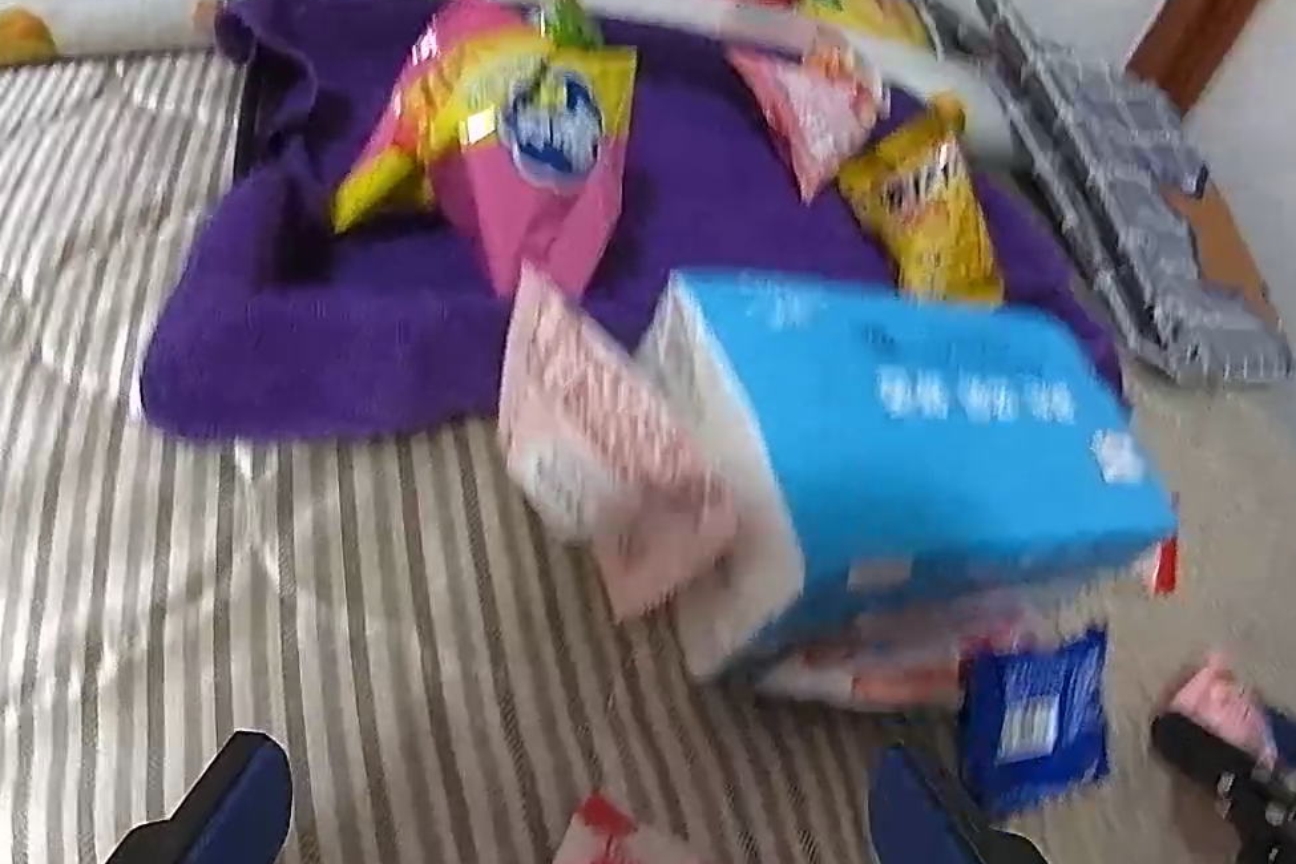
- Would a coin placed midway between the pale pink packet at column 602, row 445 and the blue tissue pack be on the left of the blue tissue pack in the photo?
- yes
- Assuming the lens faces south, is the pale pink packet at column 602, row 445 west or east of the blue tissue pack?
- east
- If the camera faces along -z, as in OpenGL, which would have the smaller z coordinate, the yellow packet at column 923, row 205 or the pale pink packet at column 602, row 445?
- the yellow packet
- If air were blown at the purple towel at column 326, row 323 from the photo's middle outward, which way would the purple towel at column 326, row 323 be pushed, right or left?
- left
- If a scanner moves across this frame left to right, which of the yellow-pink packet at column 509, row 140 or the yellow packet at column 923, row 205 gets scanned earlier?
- the yellow-pink packet
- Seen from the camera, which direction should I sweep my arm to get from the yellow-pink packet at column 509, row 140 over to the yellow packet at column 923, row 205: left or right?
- right
